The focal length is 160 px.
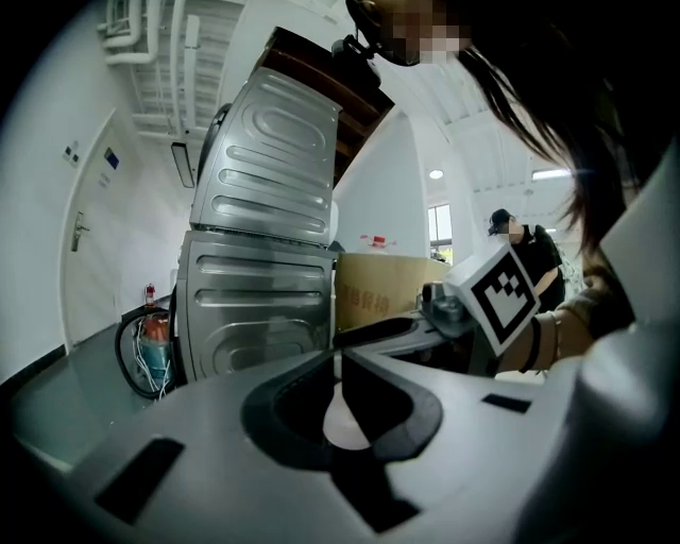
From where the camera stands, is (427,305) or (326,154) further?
(326,154)

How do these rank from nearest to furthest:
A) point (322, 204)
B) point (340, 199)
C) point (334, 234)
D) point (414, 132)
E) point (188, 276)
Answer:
1. point (188, 276)
2. point (322, 204)
3. point (334, 234)
4. point (414, 132)
5. point (340, 199)

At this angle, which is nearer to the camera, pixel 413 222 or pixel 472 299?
pixel 472 299

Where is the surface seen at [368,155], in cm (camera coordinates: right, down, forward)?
(32.5, -128.2, 152.3)

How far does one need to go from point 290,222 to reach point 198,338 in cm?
44.9

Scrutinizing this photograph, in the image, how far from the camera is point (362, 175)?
1.58 m

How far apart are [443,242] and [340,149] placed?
5116mm

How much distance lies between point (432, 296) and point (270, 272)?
1.474 ft

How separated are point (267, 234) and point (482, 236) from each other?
5.29 metres

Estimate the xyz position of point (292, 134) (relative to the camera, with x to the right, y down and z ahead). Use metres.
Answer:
(-0.177, -0.533, 0.496)

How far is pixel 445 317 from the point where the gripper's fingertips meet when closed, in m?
0.08

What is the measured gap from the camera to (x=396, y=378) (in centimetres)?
6.2

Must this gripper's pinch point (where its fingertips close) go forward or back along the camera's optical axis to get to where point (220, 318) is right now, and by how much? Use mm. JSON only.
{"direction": "forward", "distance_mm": 269}

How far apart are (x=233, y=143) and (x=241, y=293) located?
0.48 metres

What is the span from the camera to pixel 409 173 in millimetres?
1158

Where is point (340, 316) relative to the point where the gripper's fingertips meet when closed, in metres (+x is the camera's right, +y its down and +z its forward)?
(0.003, 0.194, 0.772)

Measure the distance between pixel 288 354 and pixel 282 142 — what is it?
753 mm

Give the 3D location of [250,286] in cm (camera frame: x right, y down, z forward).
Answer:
(-25.9, 4.2, 43.6)

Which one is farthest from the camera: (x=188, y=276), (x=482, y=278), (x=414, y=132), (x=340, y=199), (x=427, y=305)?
(x=340, y=199)

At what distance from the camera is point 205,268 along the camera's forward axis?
1.178ft

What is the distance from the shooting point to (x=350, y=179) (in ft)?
5.70

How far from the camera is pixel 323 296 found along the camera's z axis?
592 mm

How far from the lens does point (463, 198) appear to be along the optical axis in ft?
4.80

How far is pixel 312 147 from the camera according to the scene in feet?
1.81

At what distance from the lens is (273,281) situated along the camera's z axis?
0.48 m

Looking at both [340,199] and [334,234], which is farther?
[340,199]

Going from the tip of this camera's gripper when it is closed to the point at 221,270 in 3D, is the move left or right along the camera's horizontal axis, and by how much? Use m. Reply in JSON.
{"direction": "left", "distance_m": 0.330}
